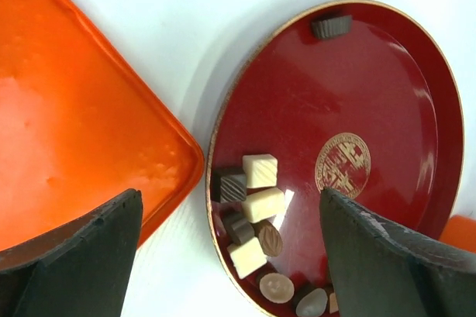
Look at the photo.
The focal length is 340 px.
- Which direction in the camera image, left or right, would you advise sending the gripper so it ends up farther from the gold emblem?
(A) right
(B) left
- B
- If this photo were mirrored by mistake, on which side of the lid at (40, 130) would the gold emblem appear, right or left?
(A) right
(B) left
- B
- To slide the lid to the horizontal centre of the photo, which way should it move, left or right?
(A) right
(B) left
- A
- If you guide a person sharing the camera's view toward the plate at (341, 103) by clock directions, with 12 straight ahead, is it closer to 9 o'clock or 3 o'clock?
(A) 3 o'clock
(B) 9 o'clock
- A
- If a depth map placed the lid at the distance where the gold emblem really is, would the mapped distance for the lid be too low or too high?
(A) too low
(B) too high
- B
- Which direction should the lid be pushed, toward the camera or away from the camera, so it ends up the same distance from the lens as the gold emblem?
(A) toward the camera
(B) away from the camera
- B
